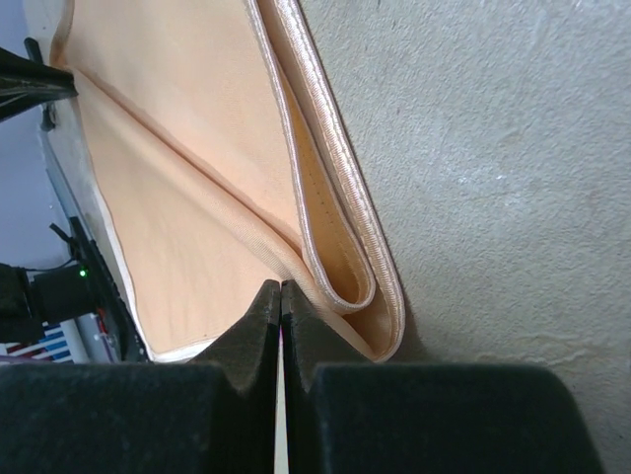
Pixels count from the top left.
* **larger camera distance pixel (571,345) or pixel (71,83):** pixel (71,83)
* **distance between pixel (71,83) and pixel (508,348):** 14in
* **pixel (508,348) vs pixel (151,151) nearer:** pixel (508,348)
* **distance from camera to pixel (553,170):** 3in
